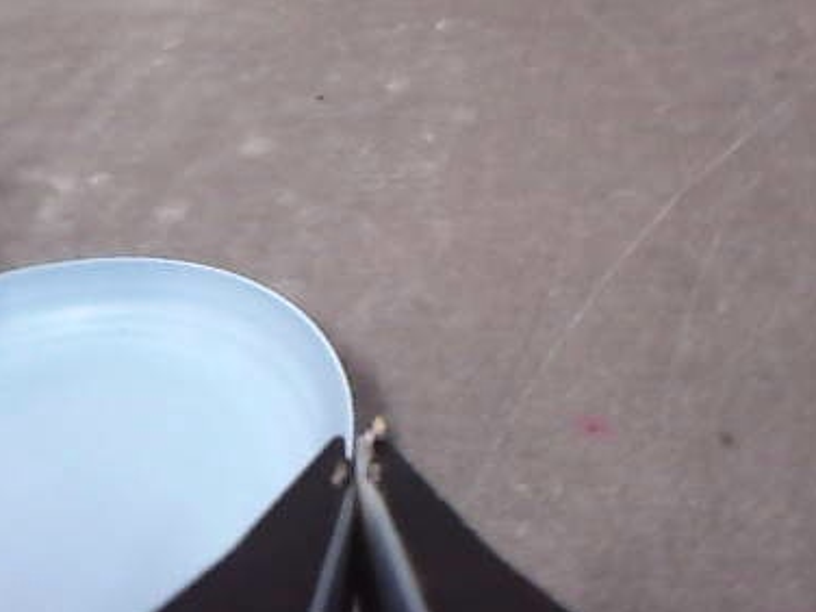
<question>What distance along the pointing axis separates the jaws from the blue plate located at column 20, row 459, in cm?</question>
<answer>15.1</answer>
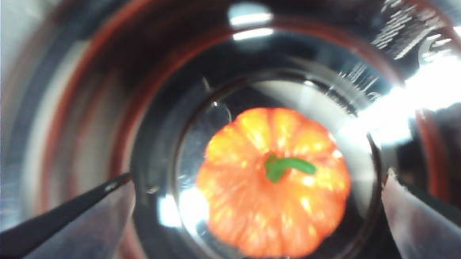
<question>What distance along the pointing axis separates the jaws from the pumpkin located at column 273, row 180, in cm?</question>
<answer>2.9</answer>
